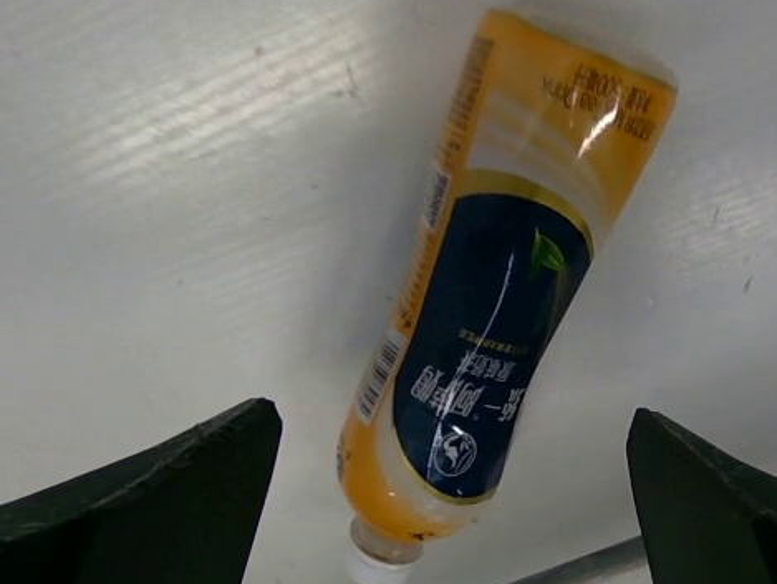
does the bottle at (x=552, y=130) fall within 6.9 inches of gripper tips
(yes/no) -> yes
